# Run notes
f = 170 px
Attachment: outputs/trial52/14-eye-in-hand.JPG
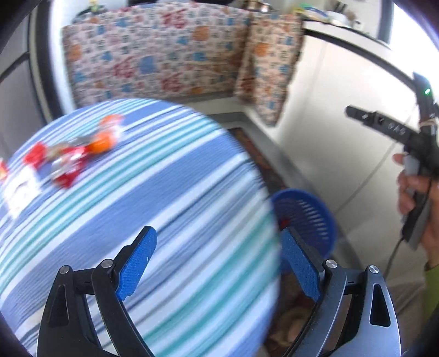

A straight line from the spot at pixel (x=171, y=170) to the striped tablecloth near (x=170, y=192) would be 1.5 in long.
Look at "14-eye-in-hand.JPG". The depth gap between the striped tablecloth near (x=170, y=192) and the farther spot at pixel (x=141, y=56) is 13.5 in.
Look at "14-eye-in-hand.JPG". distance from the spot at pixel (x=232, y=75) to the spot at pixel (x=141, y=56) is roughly 20.0 in
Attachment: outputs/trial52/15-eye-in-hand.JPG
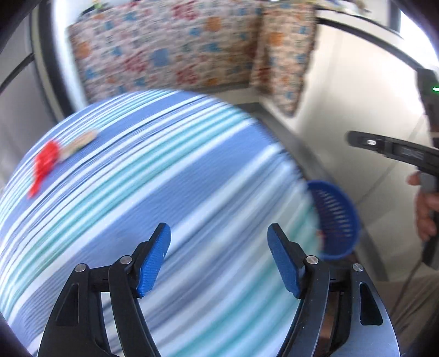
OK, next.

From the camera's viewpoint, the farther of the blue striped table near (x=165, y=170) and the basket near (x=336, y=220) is the basket.
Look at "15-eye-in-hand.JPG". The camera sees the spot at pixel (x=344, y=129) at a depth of 19.8 in.
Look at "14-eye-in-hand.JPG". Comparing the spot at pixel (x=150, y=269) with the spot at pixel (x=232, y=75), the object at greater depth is the spot at pixel (x=232, y=75).
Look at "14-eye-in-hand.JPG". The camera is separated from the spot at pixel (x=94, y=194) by 7.2 in.
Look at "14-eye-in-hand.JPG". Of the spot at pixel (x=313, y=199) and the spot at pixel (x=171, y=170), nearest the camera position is the spot at pixel (x=171, y=170).
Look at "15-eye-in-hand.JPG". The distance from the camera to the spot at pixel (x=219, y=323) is 4.3 in.
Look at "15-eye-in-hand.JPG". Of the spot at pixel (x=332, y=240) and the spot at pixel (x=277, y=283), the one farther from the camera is the spot at pixel (x=332, y=240).
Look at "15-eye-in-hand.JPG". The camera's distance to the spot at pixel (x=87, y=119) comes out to 11.5 in.
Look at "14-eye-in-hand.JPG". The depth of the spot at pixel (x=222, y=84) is 33.1 in.
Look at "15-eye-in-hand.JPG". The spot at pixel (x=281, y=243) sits 3.4 in from the camera.
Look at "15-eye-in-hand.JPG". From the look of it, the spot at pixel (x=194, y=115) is 11.3 in from the camera.
